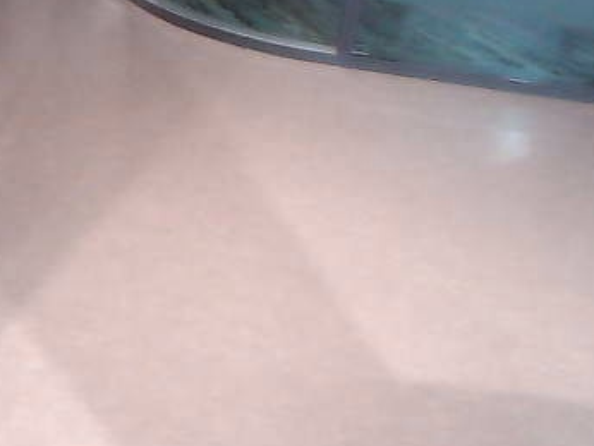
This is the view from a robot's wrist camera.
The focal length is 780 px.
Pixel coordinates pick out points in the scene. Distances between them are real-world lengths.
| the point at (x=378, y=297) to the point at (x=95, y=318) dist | 2 feet |
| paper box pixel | not in this picture |
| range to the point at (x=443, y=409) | 4 feet |
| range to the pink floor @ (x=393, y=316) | 5 feet |
